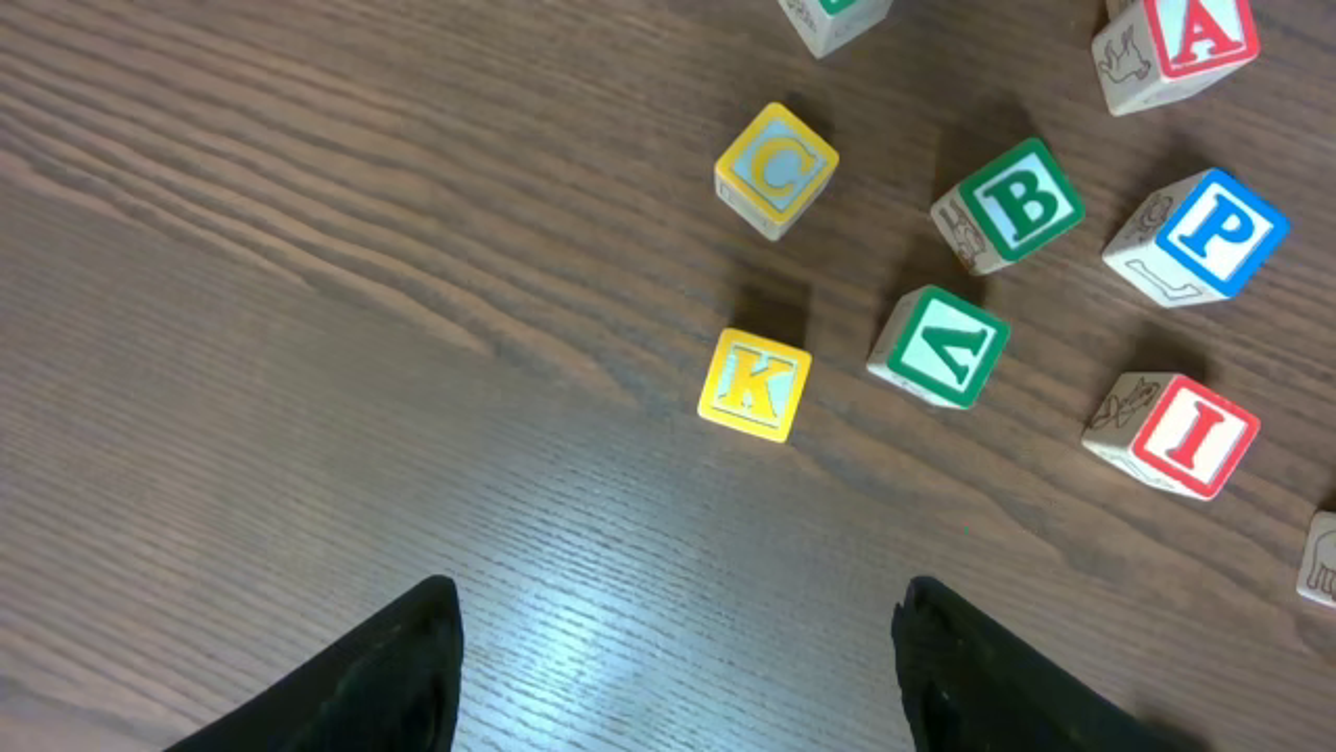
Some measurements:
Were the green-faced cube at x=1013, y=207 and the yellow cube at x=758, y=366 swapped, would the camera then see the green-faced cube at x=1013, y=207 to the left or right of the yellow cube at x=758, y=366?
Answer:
left
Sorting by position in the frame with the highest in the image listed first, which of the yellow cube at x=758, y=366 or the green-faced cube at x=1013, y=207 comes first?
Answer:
the green-faced cube
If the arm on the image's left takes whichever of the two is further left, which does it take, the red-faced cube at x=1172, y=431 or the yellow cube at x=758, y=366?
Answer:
the yellow cube
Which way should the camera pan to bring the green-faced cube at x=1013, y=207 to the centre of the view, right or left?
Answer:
right
